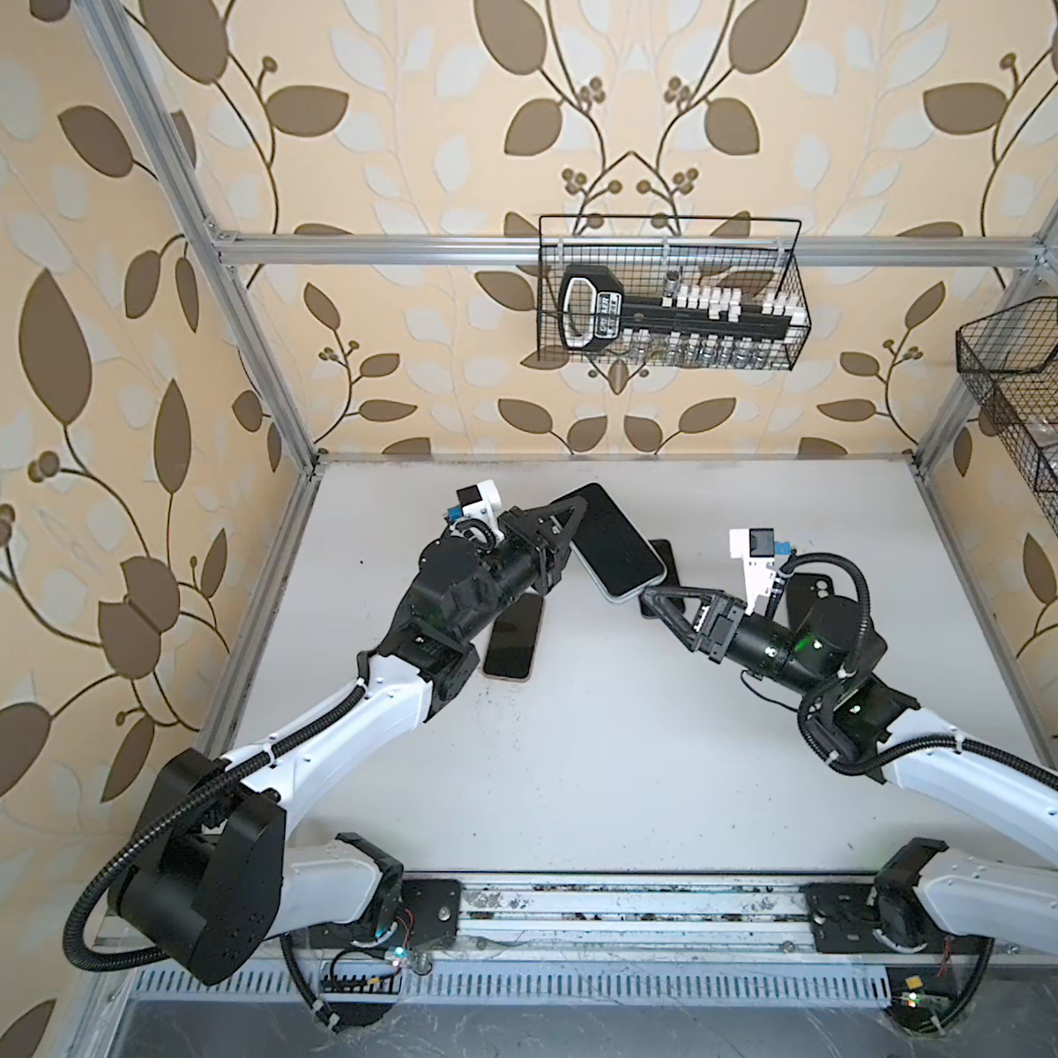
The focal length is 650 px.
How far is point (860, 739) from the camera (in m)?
0.584
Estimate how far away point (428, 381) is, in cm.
113.2
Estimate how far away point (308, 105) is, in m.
0.812
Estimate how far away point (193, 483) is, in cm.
90.4
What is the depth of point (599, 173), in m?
0.867
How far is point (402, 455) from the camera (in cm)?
126.6
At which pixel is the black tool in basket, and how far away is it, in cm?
(595, 314), 85.2 cm
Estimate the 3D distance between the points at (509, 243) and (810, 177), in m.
0.420
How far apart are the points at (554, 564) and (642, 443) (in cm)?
59.7
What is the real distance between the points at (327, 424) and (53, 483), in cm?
56.0
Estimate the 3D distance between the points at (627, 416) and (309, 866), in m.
0.866
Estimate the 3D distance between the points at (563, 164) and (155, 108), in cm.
50.6
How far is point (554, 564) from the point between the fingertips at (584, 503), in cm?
8.9
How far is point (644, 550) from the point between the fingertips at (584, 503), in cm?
9.1
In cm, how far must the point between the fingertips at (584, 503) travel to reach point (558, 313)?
27.8
